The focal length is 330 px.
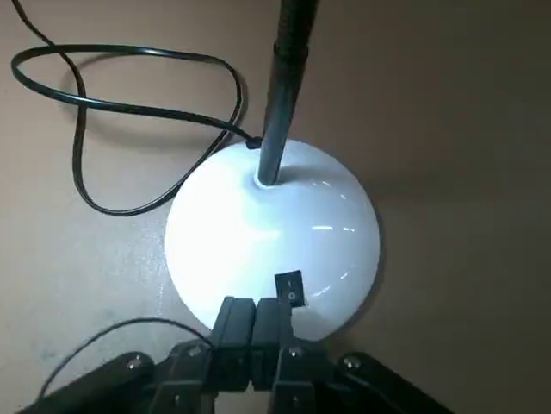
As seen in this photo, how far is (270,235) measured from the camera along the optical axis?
0.21 metres

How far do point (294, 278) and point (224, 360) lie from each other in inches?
3.26

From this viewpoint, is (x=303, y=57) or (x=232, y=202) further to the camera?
(x=232, y=202)

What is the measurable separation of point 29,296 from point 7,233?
0.146 feet

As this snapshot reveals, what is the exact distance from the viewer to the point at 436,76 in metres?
0.28

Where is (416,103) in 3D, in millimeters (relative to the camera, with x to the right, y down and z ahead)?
(111, -87, 267)

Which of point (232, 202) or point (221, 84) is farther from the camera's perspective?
point (221, 84)

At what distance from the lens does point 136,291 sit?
20.8 cm

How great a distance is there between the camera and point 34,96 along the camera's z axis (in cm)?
24.0

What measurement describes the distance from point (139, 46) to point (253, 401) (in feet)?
0.88

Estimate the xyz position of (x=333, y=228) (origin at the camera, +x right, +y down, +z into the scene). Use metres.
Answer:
(0.036, 0.012, 0.215)

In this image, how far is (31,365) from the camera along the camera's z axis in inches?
7.55

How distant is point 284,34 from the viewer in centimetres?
9.9

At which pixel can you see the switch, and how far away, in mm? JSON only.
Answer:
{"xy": [289, 290], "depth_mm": 185}

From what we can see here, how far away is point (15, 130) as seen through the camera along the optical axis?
0.23 meters

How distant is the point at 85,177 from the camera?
226mm

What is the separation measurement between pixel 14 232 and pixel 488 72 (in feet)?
1.25

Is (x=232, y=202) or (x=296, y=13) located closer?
(x=296, y=13)
